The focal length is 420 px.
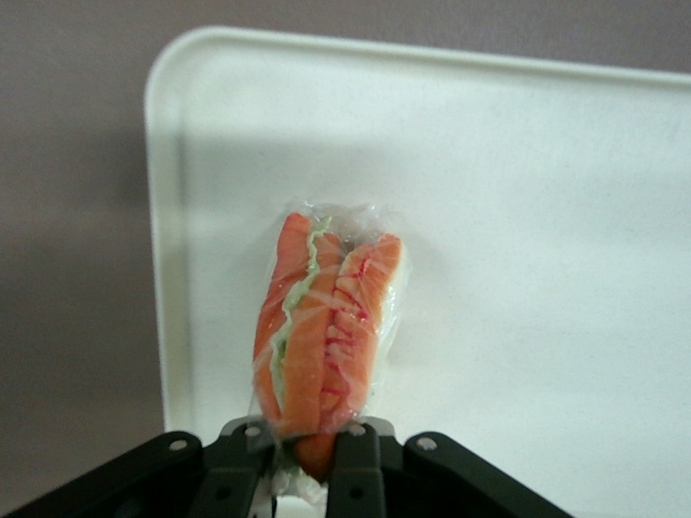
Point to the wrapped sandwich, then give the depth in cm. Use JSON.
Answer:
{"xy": [323, 336], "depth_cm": 13.1}

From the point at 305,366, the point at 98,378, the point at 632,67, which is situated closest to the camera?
the point at 305,366

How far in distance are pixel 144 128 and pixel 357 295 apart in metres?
0.130

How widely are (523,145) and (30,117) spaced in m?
0.225

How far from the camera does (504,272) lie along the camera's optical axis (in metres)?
0.206

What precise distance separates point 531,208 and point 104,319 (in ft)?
0.743

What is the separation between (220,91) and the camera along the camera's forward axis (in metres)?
0.182

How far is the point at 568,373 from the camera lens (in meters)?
0.223

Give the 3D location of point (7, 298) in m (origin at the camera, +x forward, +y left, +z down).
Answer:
(0.222, 0.182, 0.018)

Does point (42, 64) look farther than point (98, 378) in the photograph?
No

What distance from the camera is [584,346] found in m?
0.218

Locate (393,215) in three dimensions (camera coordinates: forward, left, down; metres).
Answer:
(0.198, -0.021, -0.023)

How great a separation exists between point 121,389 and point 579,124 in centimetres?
27.3

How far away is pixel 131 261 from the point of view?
0.700 feet

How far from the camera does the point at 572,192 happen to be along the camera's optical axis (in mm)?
194

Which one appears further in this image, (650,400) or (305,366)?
(650,400)

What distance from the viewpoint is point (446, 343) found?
0.720ft

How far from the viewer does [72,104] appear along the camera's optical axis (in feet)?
0.621
